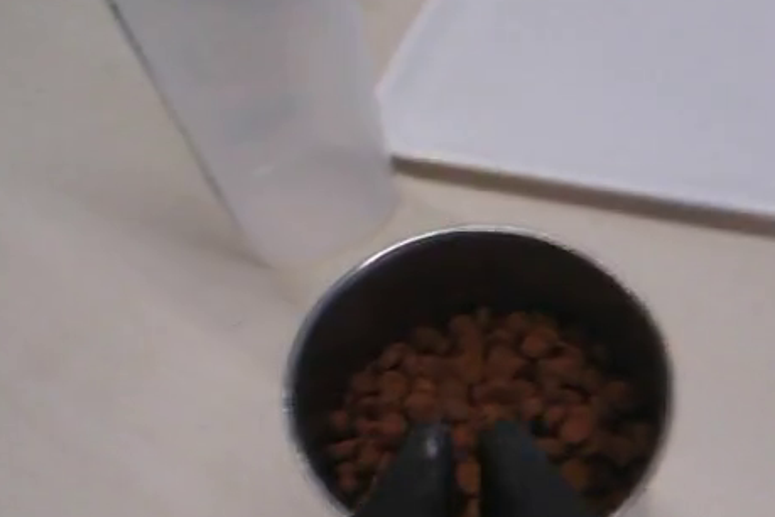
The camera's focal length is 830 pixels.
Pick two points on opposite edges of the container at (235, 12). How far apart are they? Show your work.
Actual span ~ 6.6 cm
Opposite edges: (167, 105), (355, 2)
Span in pixels = sqrt((355 - 167)**2 + (105 - 2)**2) = 214 px
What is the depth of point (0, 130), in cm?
38.0
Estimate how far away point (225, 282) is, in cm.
30.6
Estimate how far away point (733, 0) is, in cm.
37.9
